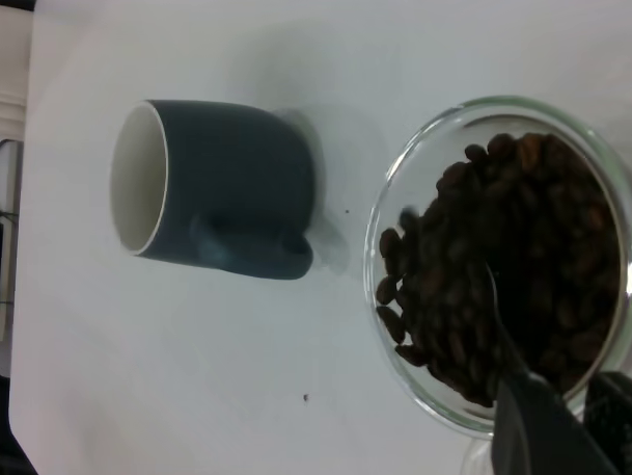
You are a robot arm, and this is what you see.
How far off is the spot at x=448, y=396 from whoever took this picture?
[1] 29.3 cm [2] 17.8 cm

2

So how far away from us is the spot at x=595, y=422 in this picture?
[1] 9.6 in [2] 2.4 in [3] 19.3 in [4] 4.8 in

4

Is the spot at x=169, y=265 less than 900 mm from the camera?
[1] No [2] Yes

2

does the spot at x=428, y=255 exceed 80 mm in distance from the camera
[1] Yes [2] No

1

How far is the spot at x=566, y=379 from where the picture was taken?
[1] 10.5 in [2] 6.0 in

2

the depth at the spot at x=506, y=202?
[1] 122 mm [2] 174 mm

2

